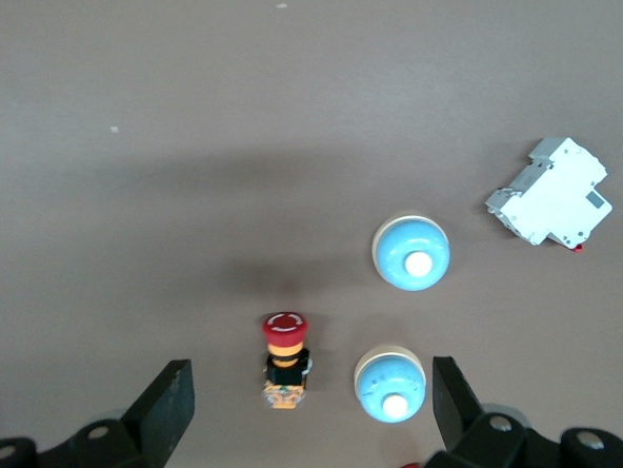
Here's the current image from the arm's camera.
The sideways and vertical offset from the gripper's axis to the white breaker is 17.5 centimetres to the right and 5.4 centimetres up.
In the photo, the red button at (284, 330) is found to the left of the gripper.
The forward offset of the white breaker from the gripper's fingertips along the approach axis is 15.0 centimetres.
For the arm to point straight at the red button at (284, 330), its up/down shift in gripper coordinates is 5.4 centimetres down.
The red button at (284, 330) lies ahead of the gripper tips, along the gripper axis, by 16.8 centimetres.
